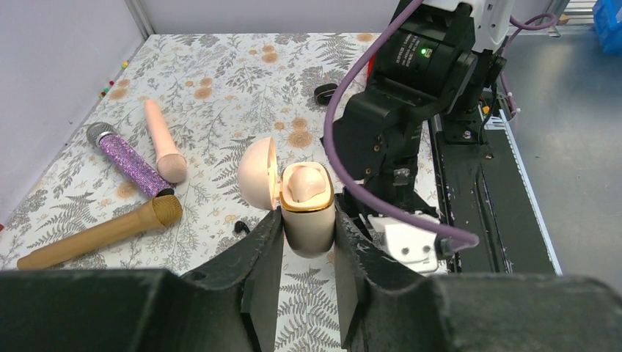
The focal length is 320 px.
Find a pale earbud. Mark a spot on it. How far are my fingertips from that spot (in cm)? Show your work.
Where the fingertips would meet: pixel (307, 219), depth ≈ 14.9 cm
Pale earbud: pixel (307, 183), depth ≈ 12.6 cm
Ahead = object depth - fingertip depth = 12.6 - 14.9 = -2.3 cm
Right of the fingertips ≈ 0.0 cm
Down from the fingertips ≈ -1.7 cm
Distance = sqrt(ahead^2 + right^2 + down^2) = sqrt((-2.3)^2 + 0.0^2 + (-1.7)^2) = 2.9 cm
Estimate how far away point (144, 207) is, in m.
0.467
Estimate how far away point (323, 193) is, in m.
0.127
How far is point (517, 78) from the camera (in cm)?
64.1
